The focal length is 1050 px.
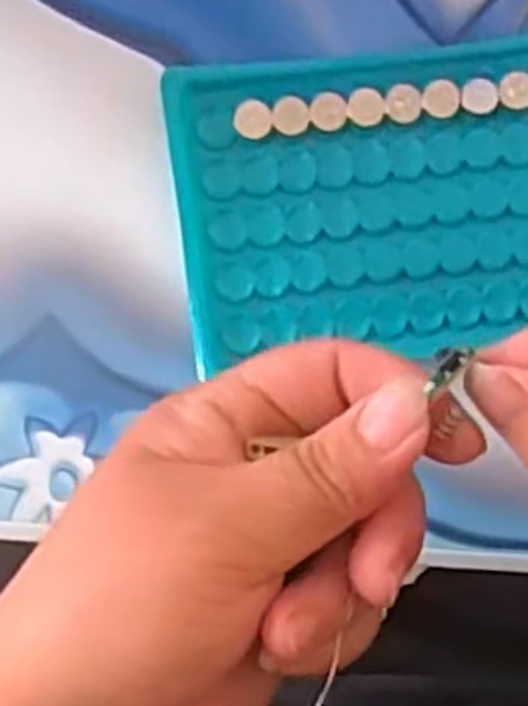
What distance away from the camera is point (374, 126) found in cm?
32.7

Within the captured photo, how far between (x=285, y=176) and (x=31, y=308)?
8.7cm

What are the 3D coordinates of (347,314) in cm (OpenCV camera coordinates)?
(2.6, -1.2, 32.5)

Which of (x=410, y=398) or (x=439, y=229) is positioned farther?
(x=439, y=229)

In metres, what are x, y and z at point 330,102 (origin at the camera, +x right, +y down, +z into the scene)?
(0.020, -0.074, 0.324)

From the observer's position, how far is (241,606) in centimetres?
22.0

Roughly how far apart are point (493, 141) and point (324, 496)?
15.2 centimetres

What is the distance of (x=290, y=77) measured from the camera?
32.5 cm

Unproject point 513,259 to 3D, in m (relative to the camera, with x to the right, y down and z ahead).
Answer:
(0.077, -0.028, 0.325)

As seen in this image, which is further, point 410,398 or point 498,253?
point 498,253

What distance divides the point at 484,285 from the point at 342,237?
46 mm

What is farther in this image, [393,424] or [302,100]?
[302,100]

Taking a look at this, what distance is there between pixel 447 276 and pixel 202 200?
7.8 centimetres

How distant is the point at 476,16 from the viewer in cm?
33.7

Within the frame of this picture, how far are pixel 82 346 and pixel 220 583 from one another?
0.417ft

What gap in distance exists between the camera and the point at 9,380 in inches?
12.88

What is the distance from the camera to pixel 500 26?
336mm

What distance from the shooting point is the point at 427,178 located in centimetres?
32.9

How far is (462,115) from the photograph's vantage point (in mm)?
326

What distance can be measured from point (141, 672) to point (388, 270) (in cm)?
15.7

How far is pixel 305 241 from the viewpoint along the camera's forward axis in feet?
1.069
